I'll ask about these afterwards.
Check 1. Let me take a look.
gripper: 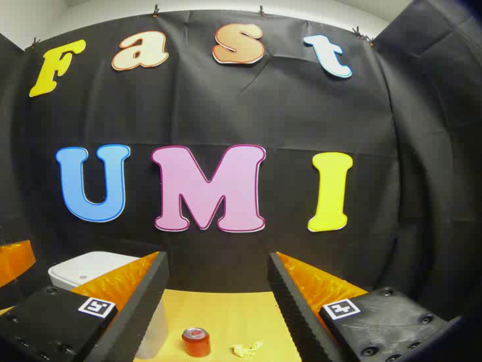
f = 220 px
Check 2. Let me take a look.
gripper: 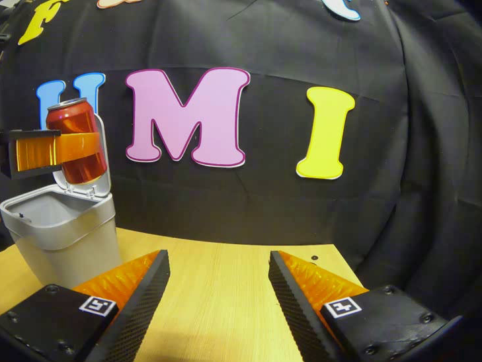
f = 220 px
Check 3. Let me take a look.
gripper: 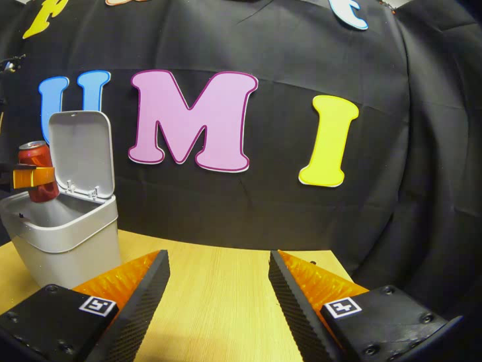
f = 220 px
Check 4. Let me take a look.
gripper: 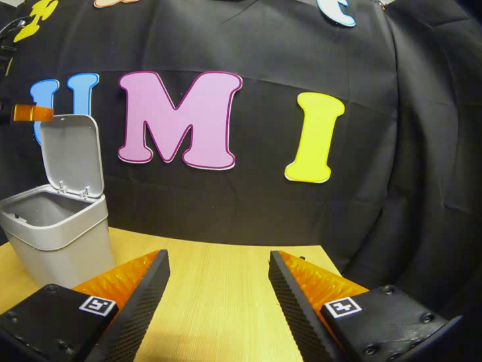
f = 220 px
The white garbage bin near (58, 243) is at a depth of 0.22 meters.
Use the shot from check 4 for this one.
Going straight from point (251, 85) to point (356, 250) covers 0.81 meters.
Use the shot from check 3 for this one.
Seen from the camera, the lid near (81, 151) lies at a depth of 0.32 meters.
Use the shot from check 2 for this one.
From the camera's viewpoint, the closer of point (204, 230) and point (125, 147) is point (125, 147).
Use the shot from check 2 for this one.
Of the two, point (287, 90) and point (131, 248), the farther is point (131, 248).
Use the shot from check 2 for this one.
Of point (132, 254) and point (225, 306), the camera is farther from point (132, 254).
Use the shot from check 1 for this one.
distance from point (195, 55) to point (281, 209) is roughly 0.66 meters
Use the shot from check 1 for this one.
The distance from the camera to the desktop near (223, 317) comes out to 0.53 meters.
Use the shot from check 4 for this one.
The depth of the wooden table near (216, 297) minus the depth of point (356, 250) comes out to -0.31 meters.
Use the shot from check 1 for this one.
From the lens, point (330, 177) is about 0.64 meters away.
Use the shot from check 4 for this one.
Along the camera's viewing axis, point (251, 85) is 0.50 meters out.
